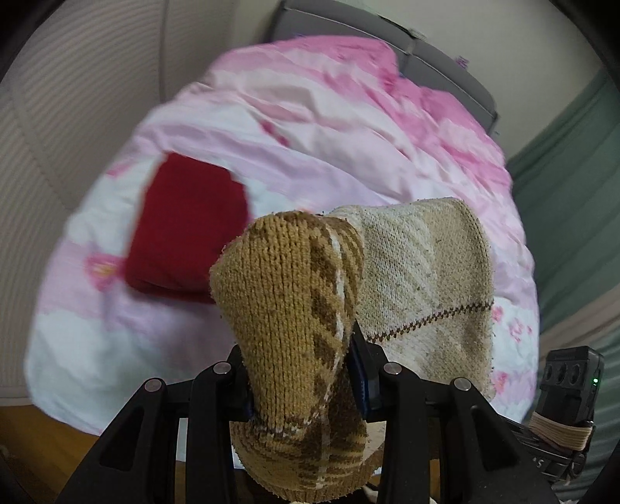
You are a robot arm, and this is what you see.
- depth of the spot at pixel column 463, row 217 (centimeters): 14.0
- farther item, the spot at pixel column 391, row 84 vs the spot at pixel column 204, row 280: spot at pixel column 391, row 84
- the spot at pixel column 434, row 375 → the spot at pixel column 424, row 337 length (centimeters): 3.0
